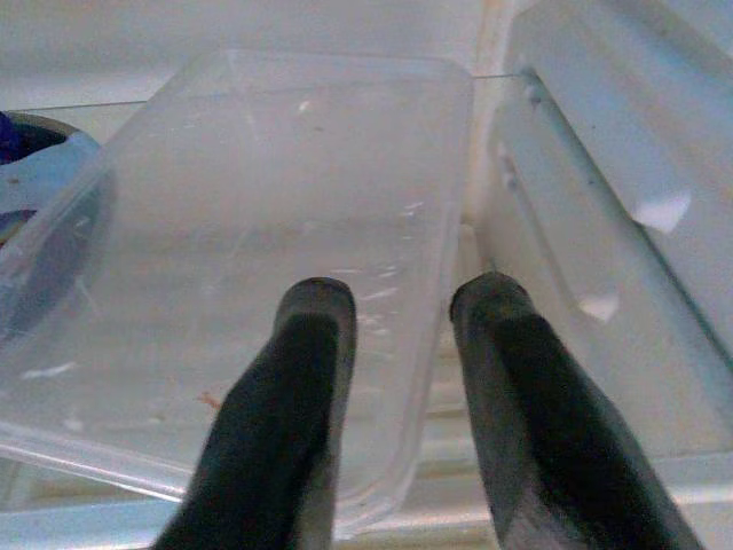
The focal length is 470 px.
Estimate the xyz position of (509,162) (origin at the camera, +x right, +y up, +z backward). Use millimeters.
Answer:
(94, 71, -297)

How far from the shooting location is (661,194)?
6.41 inches

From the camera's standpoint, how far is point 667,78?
0.16 meters

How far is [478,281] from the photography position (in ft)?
0.33

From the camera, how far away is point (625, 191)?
180 millimetres

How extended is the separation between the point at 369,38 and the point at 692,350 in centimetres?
22.1

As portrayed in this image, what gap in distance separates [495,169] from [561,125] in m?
0.09

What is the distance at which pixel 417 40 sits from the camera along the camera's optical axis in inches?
10.54

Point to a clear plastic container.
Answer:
[262, 228]

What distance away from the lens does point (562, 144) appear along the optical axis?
22.7 centimetres

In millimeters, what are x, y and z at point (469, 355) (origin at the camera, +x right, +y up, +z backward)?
(20, -15, -86)

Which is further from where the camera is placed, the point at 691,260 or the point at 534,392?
the point at 691,260

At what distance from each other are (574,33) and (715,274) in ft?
0.42

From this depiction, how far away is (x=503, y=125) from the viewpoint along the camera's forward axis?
29.1 cm

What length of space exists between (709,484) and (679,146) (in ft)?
0.34

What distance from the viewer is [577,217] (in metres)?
0.22

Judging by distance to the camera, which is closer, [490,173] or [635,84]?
[635,84]

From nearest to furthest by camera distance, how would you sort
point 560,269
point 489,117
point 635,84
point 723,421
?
point 723,421
point 635,84
point 560,269
point 489,117
